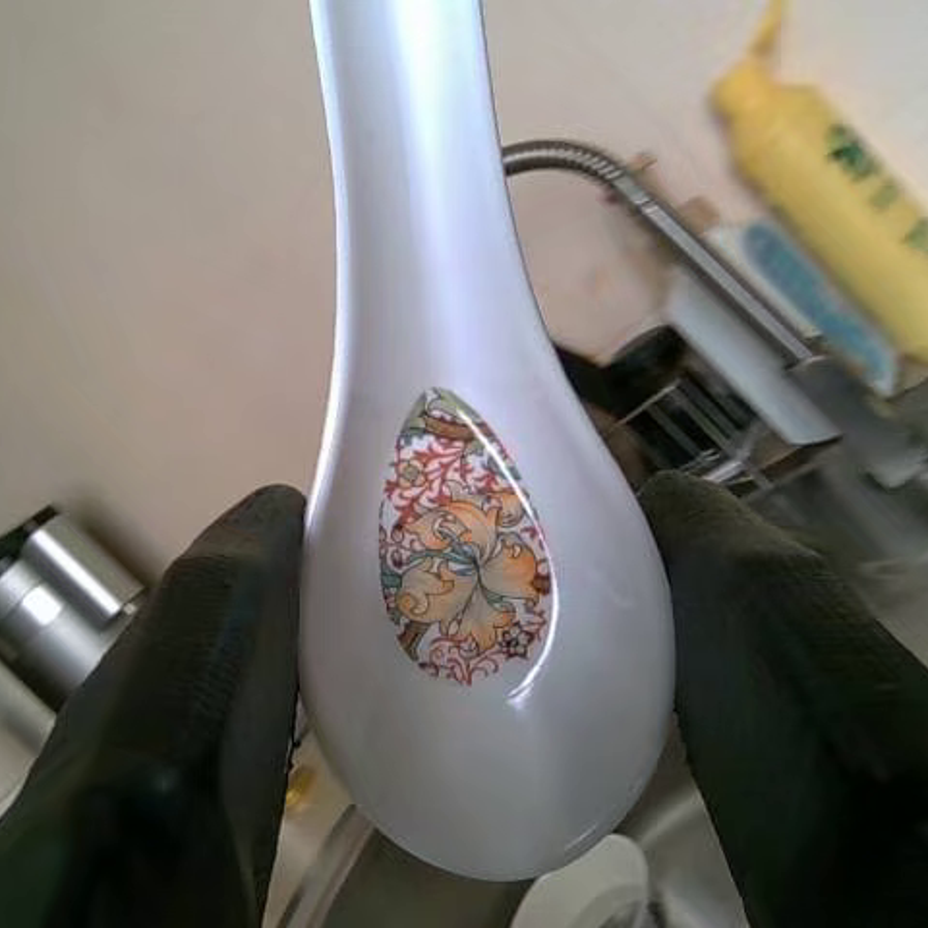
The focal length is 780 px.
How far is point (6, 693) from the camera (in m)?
0.812
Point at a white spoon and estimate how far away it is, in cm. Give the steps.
Position in the image: (468, 486)
Edge pixels: (486, 62), (486, 876)
Apparent size = 876 − 62 = 814 px
Physical size ≈ 9.6 cm
Distance from the camera = focal length × physical size ÷ apparent size = 780 × 9.6 ÷ 814 = 9.2 cm
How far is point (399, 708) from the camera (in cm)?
9.1
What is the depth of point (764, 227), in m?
0.431
